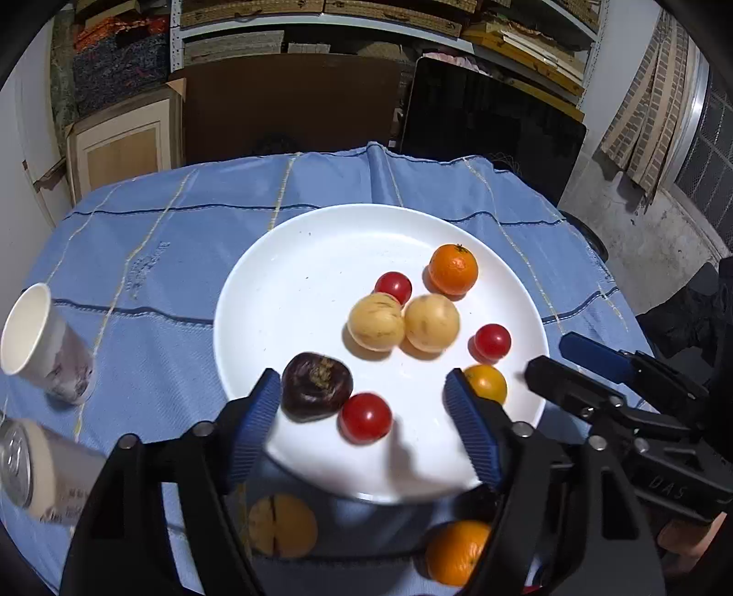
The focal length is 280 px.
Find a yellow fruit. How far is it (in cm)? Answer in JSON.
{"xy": [281, 525], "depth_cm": 10.4}
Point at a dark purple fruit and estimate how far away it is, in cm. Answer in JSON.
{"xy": [315, 392], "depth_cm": 15.4}
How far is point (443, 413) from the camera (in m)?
0.182
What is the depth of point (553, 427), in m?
0.186
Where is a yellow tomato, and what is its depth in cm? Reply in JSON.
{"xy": [486, 384], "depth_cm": 15.9}
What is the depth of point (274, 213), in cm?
30.1
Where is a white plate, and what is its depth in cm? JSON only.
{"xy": [293, 284], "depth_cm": 23.0}
